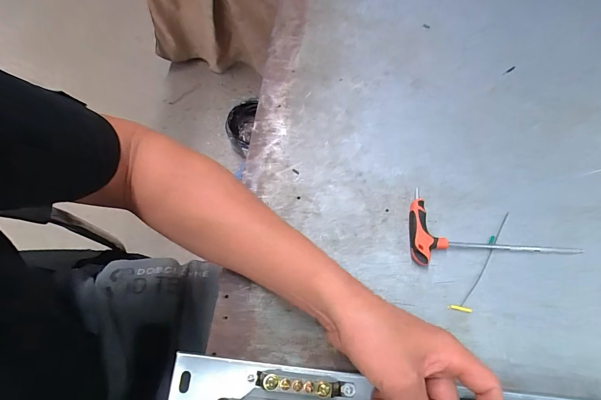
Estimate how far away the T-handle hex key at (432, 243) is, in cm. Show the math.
Edge pixels: (416, 193), (582, 252)
True size ≈ 19.3 cm
Size in pixels = √((582 - 416)² + (252 - 193)²) = 176 px
Focal length ≈ 330 px
Depth = focal length × true size / size in pixels = 330 × 19.3 / 176 = 36.2 cm
